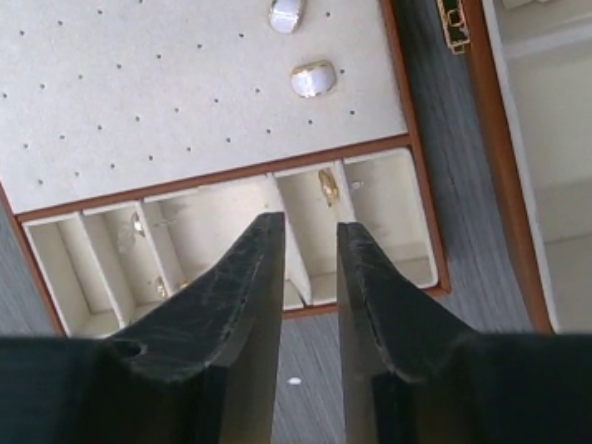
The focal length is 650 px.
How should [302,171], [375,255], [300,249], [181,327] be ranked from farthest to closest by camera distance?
1. [300,249]
2. [302,171]
3. [375,255]
4. [181,327]

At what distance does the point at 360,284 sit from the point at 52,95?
16.2cm

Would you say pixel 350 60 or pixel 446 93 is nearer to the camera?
pixel 350 60

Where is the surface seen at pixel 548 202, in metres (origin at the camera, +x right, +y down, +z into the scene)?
(0.092, -0.007, 0.234)

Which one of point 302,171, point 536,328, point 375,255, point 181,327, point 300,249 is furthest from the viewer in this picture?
point 300,249

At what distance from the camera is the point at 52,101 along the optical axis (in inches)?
8.81

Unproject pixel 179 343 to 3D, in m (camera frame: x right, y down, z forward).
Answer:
(-0.014, 0.014, 0.079)

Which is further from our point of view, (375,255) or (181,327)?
(375,255)

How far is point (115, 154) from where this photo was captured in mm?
230

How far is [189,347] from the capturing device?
0.254 feet

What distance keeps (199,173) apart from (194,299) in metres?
0.136

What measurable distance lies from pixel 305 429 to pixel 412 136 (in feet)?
0.506

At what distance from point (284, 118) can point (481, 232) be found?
0.090m

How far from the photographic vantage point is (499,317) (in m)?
0.264

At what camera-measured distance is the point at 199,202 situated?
0.255 meters

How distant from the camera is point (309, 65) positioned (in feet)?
0.672

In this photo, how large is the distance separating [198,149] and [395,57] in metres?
0.075

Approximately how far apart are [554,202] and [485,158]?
0.030 meters

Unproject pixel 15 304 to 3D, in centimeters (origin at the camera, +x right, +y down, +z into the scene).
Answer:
(-12.3, 3.5, 29.3)

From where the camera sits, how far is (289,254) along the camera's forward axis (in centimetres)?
24.5

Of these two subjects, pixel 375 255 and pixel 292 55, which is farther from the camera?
pixel 292 55

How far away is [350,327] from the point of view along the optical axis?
0.094m

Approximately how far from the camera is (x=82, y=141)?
229mm
